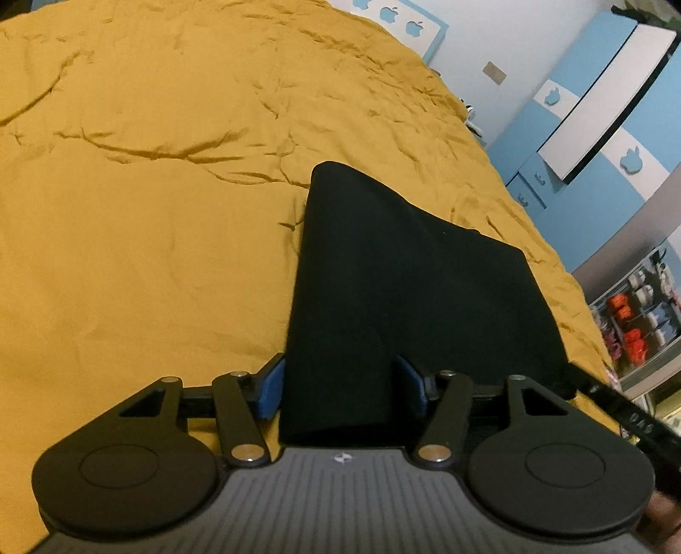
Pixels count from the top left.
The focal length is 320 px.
Which of these two is further from the camera: the spot at (x=410, y=61), the spot at (x=256, y=271)? the spot at (x=410, y=61)
Is the distance from the camera to the spot at (x=171, y=75) smaller than the distance from the camera to the spot at (x=223, y=335)? (yes/no) no
I need to know which is nearer the camera, the spot at (x=96, y=289) or the spot at (x=444, y=443). the spot at (x=444, y=443)
I want to know how far the spot at (x=240, y=96) is from the camera. (Unit: cm) 35.8cm
